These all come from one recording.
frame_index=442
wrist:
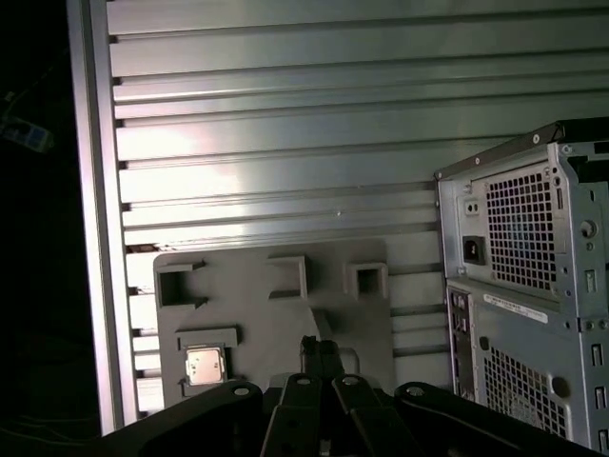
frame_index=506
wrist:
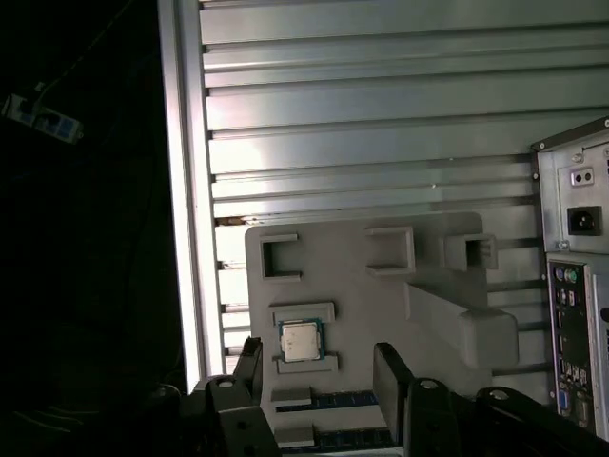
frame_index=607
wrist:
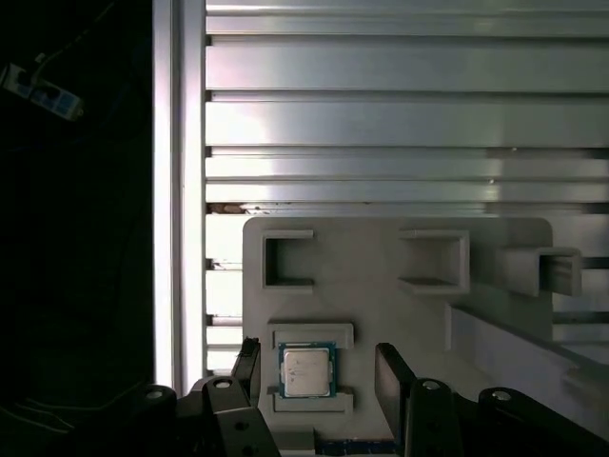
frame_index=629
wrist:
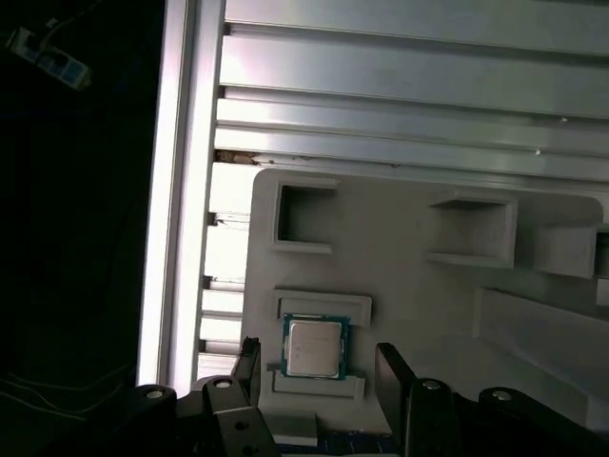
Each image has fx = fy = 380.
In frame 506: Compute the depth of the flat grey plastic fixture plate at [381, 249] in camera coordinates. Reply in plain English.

Close to 0.342 metres.

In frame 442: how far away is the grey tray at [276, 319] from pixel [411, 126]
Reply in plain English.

I get 0.225 metres.

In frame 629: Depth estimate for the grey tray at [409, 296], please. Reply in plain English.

I'd estimate 0.230 metres.

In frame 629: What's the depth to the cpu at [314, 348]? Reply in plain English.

It's about 0.216 metres away.

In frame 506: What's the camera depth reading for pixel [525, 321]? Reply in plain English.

The depth is 0.351 metres.

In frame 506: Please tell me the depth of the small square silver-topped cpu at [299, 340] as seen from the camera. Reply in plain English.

The depth is 0.330 metres.

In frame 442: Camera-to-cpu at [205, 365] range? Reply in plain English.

It's 0.340 metres away.

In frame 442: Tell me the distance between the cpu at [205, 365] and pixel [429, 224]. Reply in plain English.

Approximately 0.246 metres.

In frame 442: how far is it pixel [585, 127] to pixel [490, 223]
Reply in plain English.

About 0.111 metres.

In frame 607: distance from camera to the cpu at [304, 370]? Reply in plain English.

0.248 metres, roughly.

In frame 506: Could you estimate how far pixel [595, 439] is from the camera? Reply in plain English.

Close to 0.084 metres.

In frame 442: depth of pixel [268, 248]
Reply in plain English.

Around 0.356 metres.

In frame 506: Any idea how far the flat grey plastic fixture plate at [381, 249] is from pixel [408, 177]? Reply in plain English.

The distance is about 0.072 metres.

